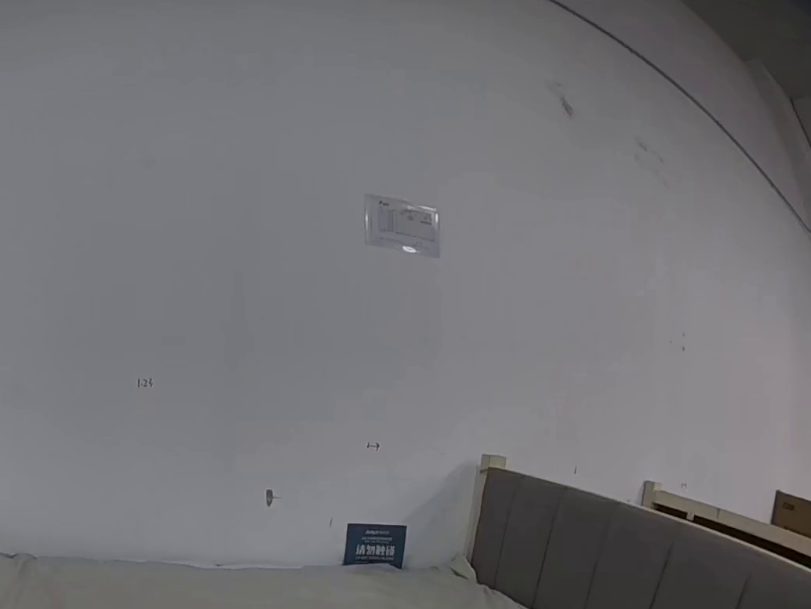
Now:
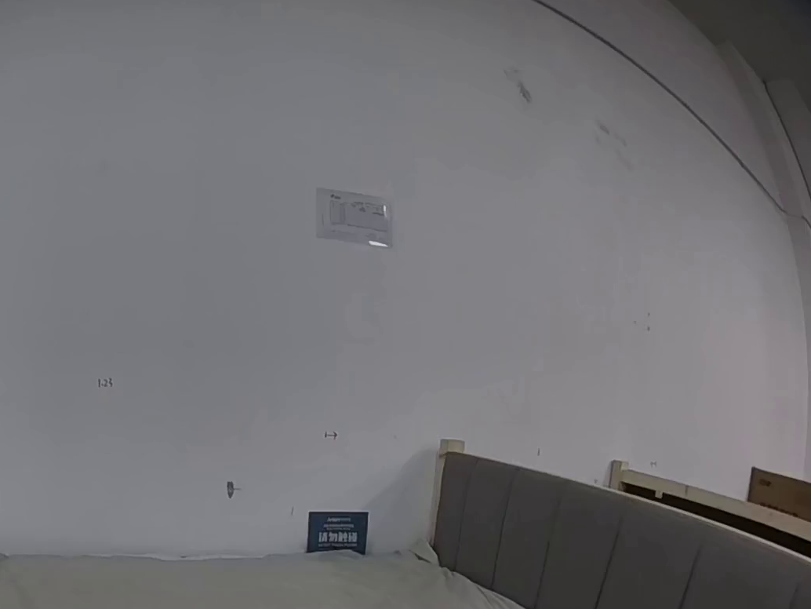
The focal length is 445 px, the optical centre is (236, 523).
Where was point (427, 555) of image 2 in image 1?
[465, 571]
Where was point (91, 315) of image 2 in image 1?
[131, 313]
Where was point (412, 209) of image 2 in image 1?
[458, 220]
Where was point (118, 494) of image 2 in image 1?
[153, 498]
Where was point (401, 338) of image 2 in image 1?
[444, 350]
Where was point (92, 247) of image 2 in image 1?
[134, 244]
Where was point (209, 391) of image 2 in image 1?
[251, 396]
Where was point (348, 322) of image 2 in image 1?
[393, 331]
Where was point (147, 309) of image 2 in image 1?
[190, 310]
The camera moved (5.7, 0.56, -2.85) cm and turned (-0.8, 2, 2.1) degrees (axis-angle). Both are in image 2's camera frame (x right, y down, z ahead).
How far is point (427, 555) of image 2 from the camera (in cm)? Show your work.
Same point in image 1: (465, 571)
Lens distortion: too large to triangulate
Depth ≈ 114.7 cm
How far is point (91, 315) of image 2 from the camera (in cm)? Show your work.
Same point in image 1: (131, 313)
Lens distortion: too large to triangulate
Depth ≈ 106.7 cm
